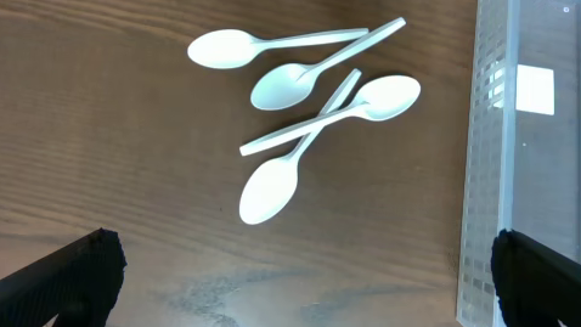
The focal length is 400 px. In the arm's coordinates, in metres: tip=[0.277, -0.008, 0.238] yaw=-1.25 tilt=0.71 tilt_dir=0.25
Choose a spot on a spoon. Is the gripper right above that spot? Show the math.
Spoon: pixel (285, 85)
Where the gripper would land: (282, 224)
Error right in the picture ≈ 0.000 m
Error up in the picture ≈ 0.120 m
Picture right, in the arm's axes = (cos(yaw), sin(yaw)) = (cos(-1.25), sin(-1.25)) = (0.315, -0.949)
Picture up, in the arm's axes = (-sin(yaw), cos(yaw)) = (0.949, 0.315)
Move = error right · picture right + error up · picture up = 0.000 · (0.315, -0.949) + 0.120 · (0.949, 0.315) = (0.114, 0.038) m
New position = tip + move = (0.277, -0.008) + (0.114, 0.038) = (0.391, 0.030) m
Distance to move = √(0.114² + 0.038²) = 0.120 m
Lined up (within 0.02 m)? 0.120 ≥ 0.02, so no
